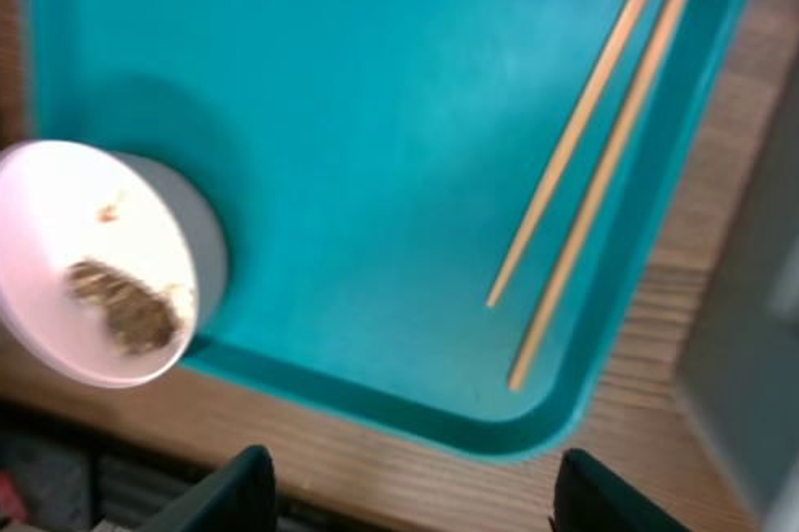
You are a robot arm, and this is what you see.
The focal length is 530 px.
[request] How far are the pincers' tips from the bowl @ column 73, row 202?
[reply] around 0.257 metres
